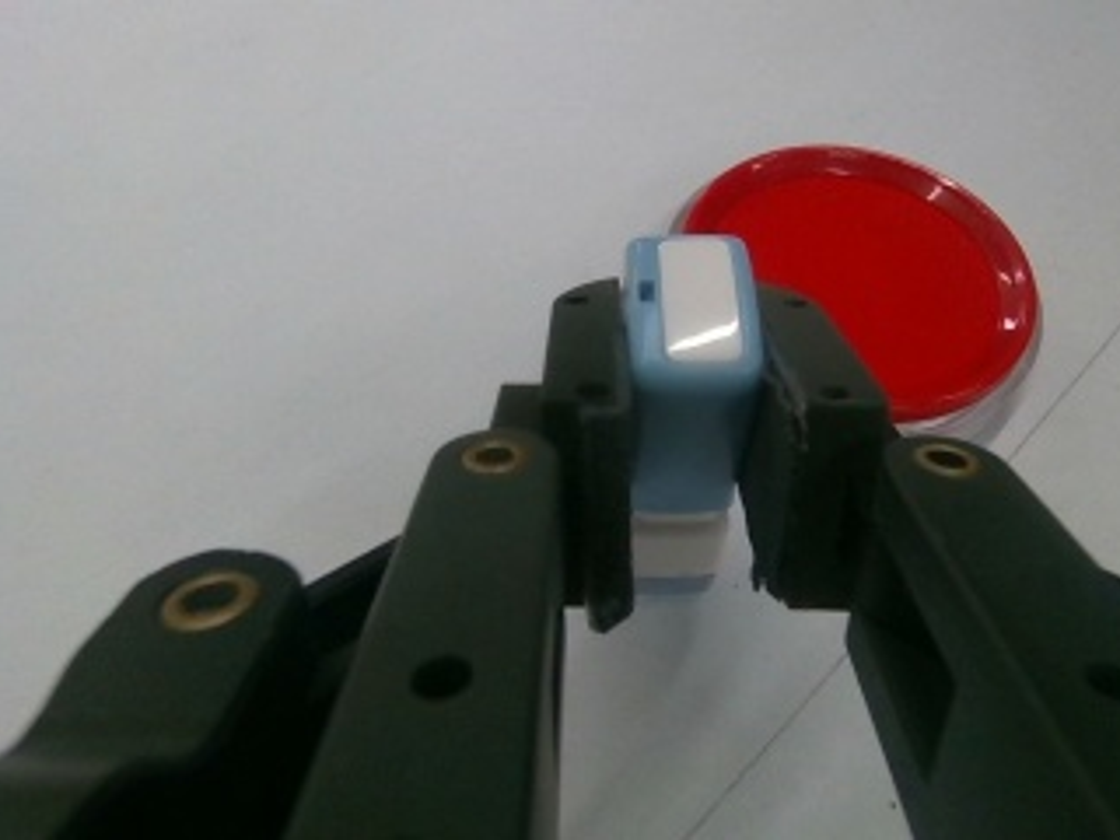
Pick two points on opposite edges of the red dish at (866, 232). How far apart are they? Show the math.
Real size ≈ 7.2 cm
Edges: (765, 154), (1009, 374)
Size in pixels = √((1009 − 765)² + (374 − 154)²) = 329 px
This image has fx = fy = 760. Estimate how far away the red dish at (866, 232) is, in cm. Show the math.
Depth = focal length × real size / size in pixels = 760 × 7.2 / 329 = 16.6 cm
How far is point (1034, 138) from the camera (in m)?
0.21
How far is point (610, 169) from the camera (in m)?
0.19
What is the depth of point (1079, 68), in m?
0.23
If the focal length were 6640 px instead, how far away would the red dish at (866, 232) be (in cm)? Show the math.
Depth = focal length × real size / size in pixels = 6640 × 7.2 / 329 = 145.3 cm
